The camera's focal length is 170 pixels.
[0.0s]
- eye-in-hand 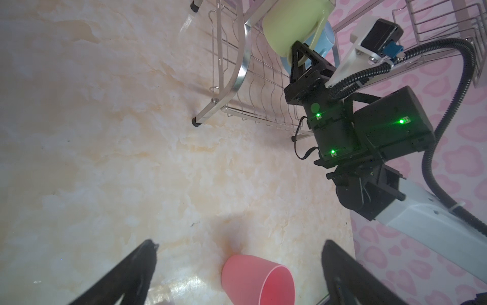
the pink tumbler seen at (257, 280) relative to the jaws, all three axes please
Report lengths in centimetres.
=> 2.9 cm to the right, then 16.1 cm down, then 7.2 cm forward.
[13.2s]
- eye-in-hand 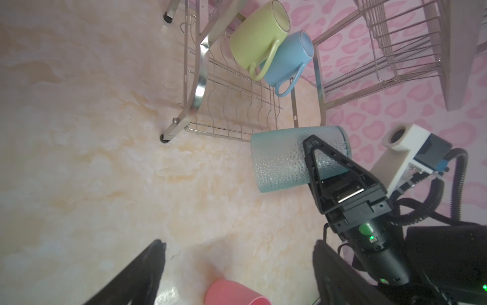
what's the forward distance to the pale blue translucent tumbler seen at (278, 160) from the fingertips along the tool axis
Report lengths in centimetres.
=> 11.8 cm.
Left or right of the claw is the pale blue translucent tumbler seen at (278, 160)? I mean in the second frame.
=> Right.
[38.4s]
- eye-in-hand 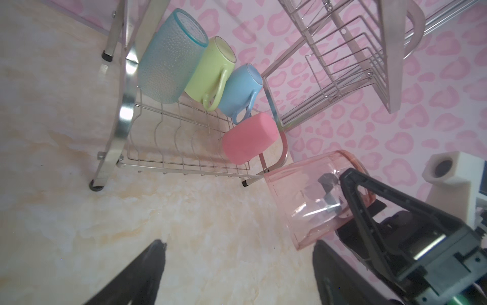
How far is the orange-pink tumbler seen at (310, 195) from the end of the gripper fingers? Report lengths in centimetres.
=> 10.3 cm.
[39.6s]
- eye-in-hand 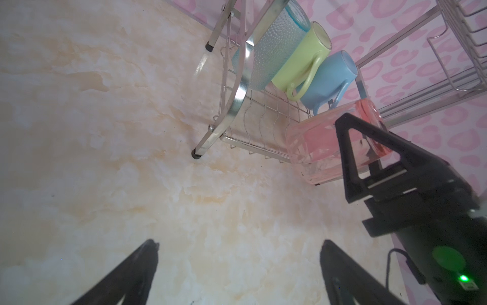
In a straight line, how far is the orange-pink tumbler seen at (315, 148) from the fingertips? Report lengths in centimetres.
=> 15.4 cm.
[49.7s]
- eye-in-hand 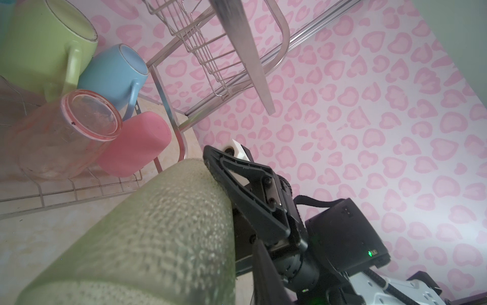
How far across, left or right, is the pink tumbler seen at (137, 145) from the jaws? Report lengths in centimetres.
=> 14.8 cm to the left.
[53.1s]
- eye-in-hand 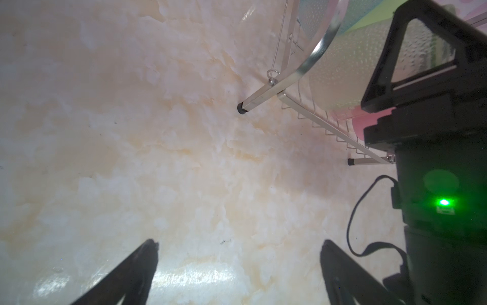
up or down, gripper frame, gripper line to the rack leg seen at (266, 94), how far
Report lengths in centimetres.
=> 5.3 cm up.
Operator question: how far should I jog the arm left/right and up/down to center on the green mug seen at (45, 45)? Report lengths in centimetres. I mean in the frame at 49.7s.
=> 22.7 cm to the left, then 10.4 cm up.
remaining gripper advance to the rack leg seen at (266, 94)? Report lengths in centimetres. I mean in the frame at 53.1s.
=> 15.2 cm.
